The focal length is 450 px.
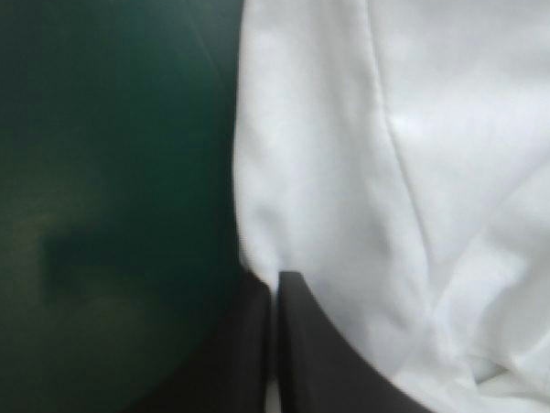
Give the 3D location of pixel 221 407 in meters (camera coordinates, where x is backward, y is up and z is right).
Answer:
(-0.063, -0.027, -0.007)

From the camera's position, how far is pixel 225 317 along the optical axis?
9.2cm

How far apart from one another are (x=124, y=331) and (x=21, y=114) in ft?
0.189

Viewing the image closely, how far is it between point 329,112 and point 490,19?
0.148 feet

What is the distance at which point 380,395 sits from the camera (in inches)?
2.65

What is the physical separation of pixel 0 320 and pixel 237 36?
8.9cm

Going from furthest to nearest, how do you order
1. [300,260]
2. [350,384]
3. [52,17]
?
[300,260], [52,17], [350,384]

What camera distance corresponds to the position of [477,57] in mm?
115

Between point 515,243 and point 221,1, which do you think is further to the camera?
point 515,243

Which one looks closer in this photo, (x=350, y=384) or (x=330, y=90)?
(x=350, y=384)

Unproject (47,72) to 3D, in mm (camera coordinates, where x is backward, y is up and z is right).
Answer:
(-98, 29, -50)

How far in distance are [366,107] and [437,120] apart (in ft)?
0.064

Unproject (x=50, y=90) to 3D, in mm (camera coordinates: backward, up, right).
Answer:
(-99, 26, -49)

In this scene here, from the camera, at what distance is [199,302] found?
11.7cm

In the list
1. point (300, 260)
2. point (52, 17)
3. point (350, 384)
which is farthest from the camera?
point (300, 260)

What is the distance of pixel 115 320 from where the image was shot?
116mm

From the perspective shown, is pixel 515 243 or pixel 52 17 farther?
pixel 515 243

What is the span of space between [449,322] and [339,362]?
6.8 centimetres

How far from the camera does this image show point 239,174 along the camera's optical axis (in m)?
0.110

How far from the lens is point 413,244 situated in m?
0.124

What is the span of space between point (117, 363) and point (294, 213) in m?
0.059

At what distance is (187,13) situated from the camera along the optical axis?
3.86 inches

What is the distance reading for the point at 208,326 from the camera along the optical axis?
4.70 inches
